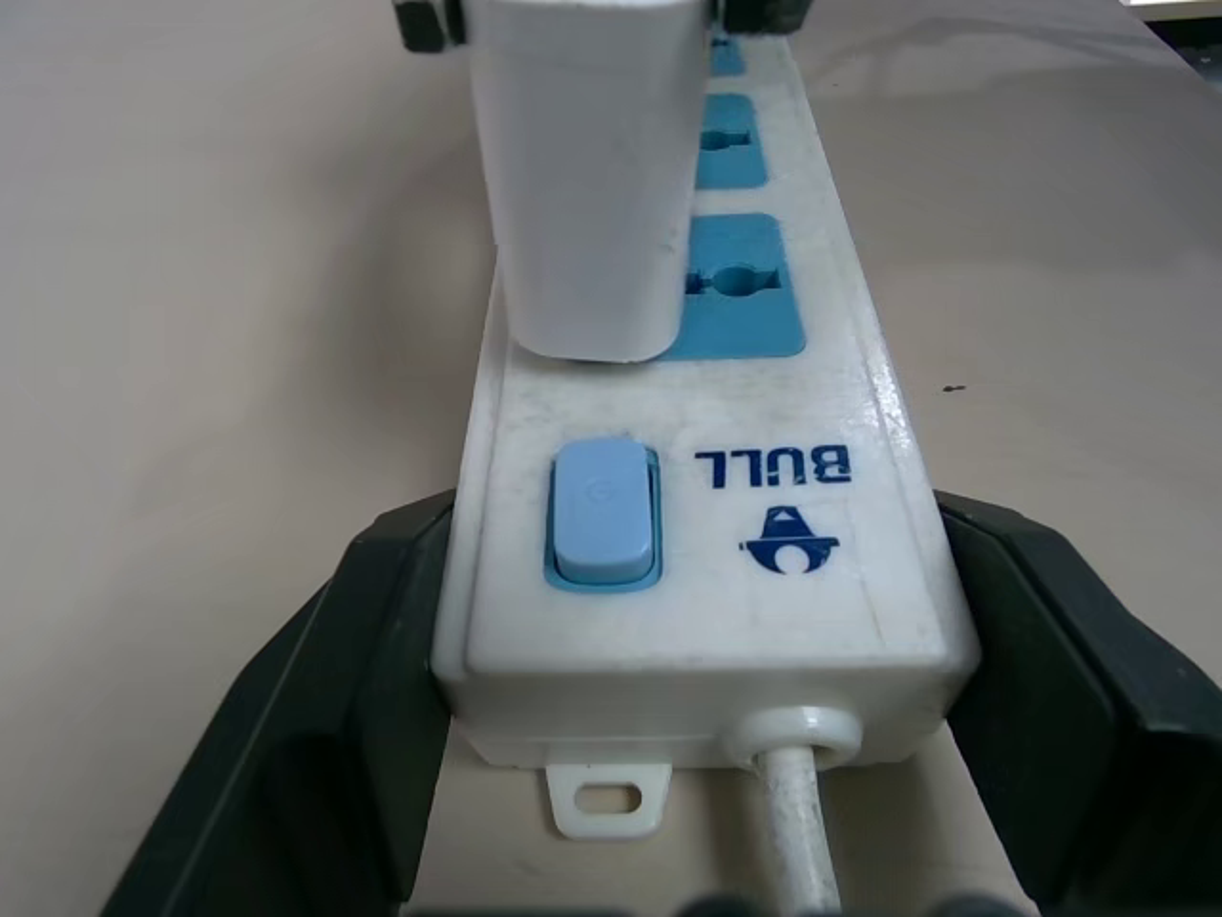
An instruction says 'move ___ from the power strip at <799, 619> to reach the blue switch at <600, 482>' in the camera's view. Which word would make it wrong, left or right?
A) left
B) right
B)
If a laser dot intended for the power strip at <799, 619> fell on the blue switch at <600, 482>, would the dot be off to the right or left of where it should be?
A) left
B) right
A)
